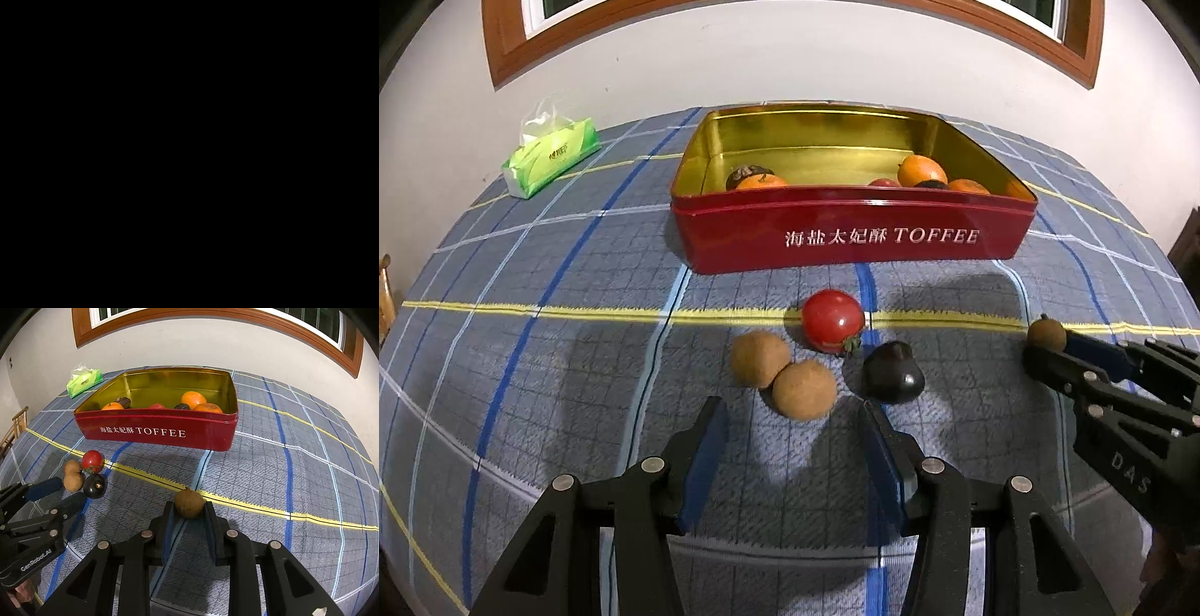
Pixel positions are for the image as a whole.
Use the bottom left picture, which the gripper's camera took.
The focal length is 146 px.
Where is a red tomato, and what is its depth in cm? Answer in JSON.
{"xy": [92, 461], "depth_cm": 13.8}
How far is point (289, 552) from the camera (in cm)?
5.5
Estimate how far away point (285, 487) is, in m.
0.139
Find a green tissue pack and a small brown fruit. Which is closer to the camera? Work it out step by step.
Green tissue pack: pixel (83, 383), depth ≈ 33.1 cm
Small brown fruit: pixel (189, 502), depth ≈ 11.1 cm
Depths: 11.1 < 33.1
Closer: small brown fruit
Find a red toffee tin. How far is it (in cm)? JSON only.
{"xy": [161, 431], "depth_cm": 16.0}
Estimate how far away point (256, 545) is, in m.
0.069
